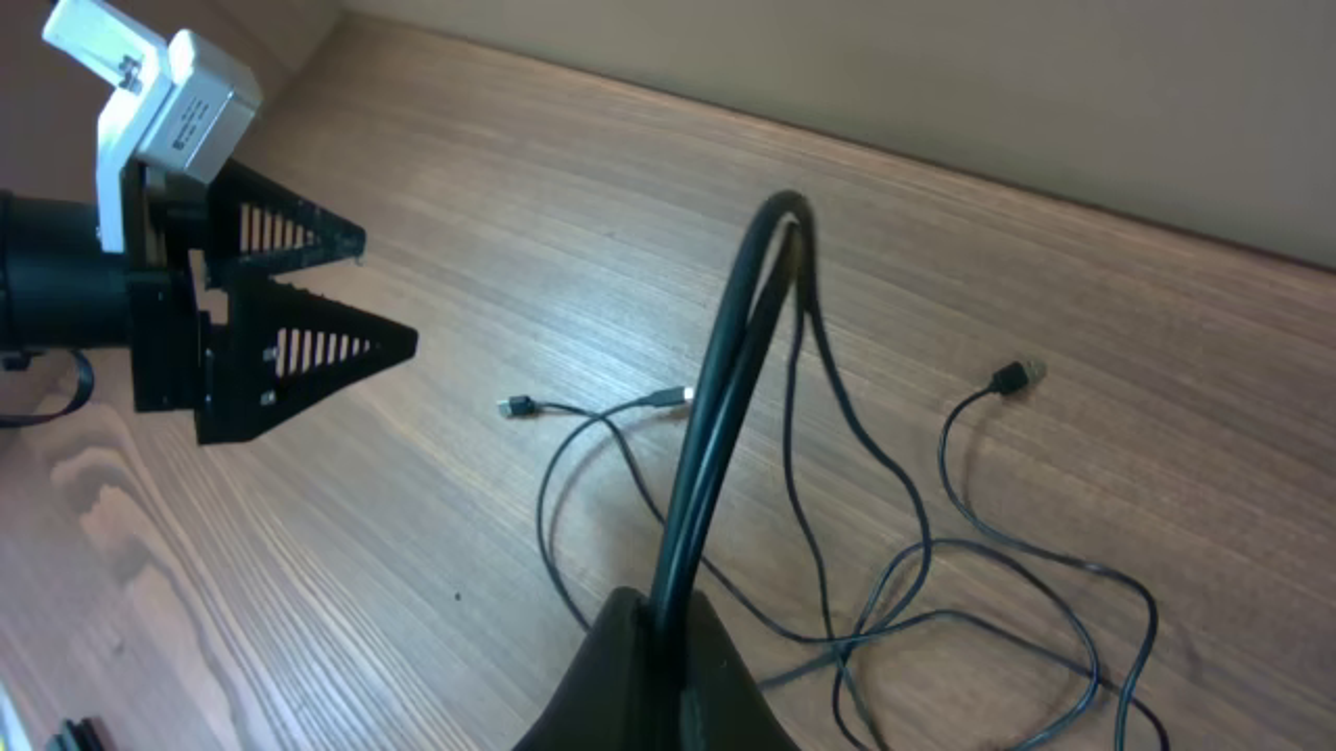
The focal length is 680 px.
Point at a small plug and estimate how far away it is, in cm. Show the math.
Location: (1017, 376)
Opposite edges: (990, 386), (1044, 365)
Size in pixels = √((1044 − 990)² + (386 − 365)²) = 58 px
Real size ≈ 3.7 cm
Depth = focal length × real size ÷ size in pixels = 680 × 3.7 ÷ 58 = 43.4 cm
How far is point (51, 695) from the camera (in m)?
0.609
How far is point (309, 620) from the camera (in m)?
0.535
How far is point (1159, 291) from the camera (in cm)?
40.1
